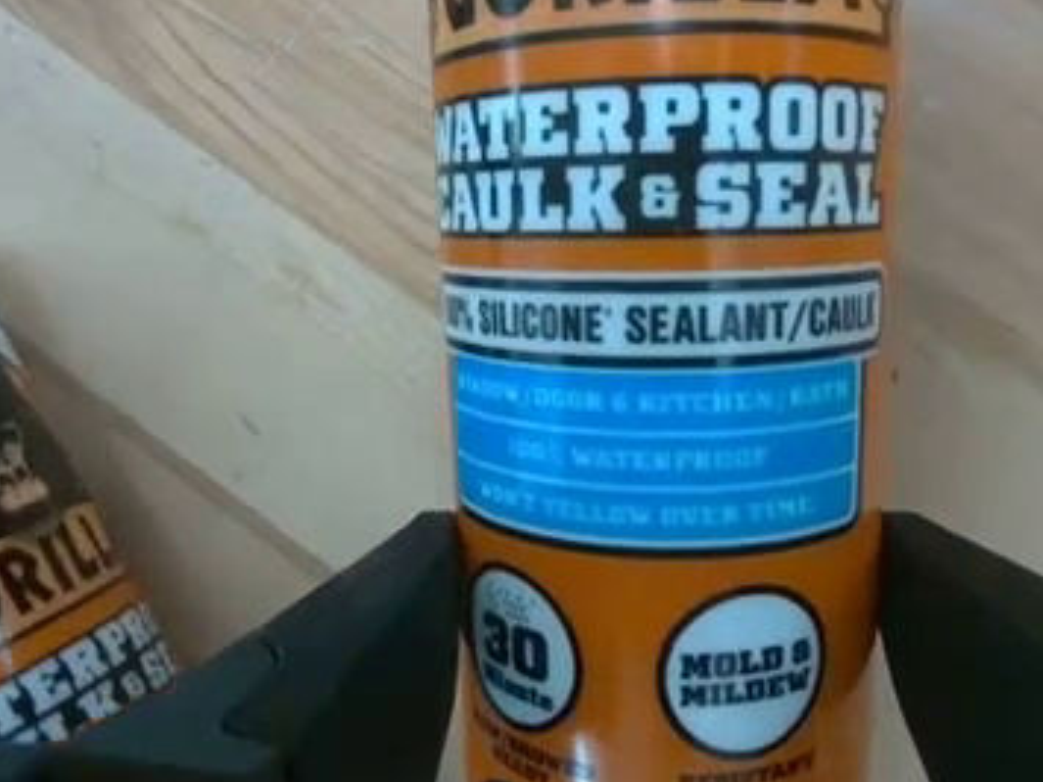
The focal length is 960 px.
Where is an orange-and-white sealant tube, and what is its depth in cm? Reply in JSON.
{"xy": [671, 124], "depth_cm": 7.8}
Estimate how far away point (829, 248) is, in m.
0.08
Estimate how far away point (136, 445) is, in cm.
14.2
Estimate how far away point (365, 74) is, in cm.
12.5
